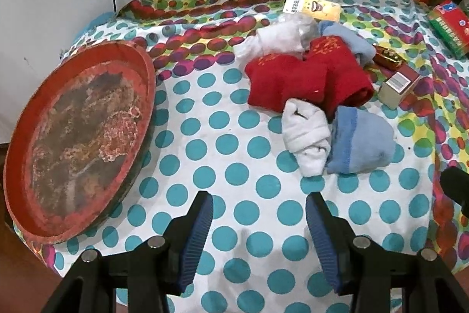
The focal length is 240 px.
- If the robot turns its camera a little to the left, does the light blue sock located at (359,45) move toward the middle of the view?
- no
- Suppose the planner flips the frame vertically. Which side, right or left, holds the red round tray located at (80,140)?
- left
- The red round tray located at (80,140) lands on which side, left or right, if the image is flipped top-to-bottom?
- left
